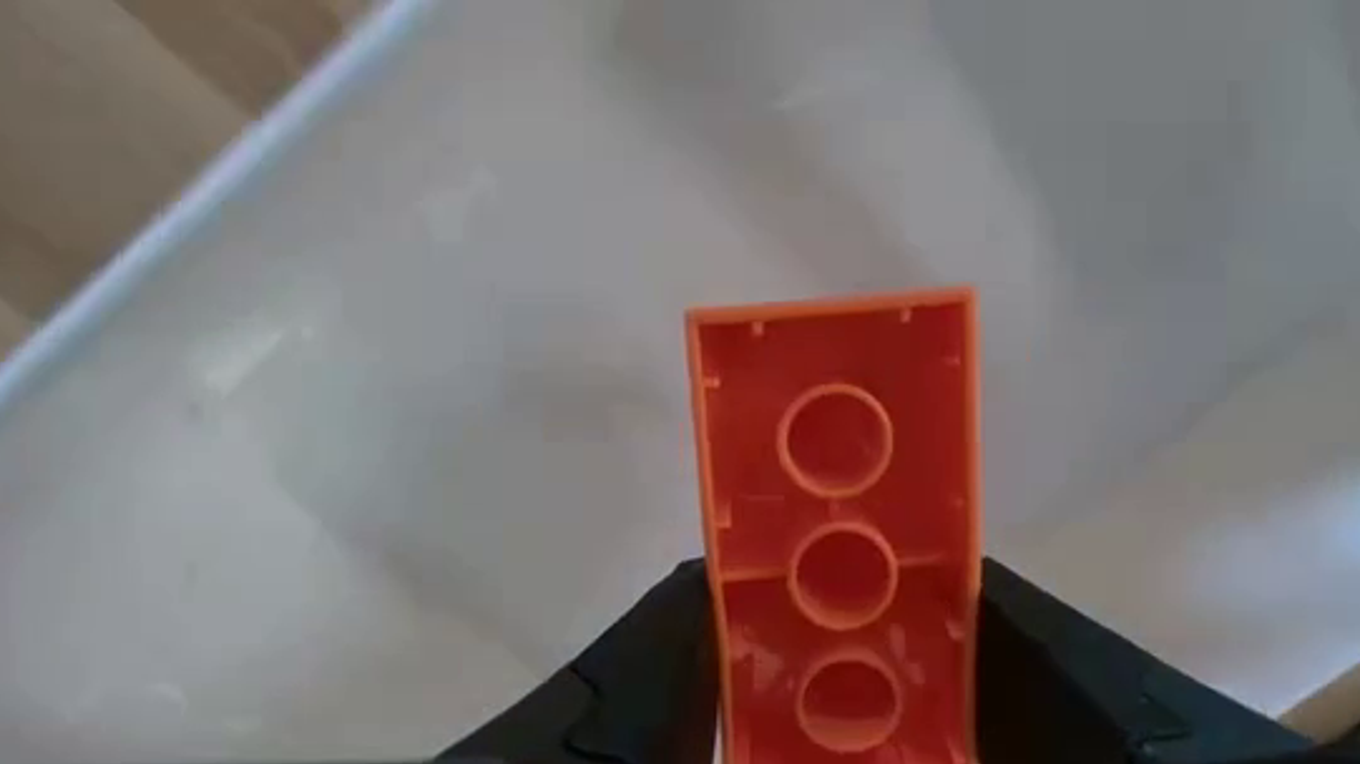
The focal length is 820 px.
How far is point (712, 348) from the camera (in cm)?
9.0
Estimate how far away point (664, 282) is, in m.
0.129
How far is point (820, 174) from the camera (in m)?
0.126
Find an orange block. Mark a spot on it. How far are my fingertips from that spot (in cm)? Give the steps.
Where the fingertips would meet: at (839, 593), depth ≈ 10.9 cm
Orange block: at (835, 380), depth ≈ 9.1 cm
Ahead = object depth - fingertip depth = 9.1 - 10.9 = -1.8 cm
Right of the fingertips ≈ -0.2 cm
Down from the fingertips ≈ -2.7 cm
Straight-line distance = √(ahead² + right² + down²) = √((-1.8)² + (-0.2)² + (-2.7)²) = 3.3 cm
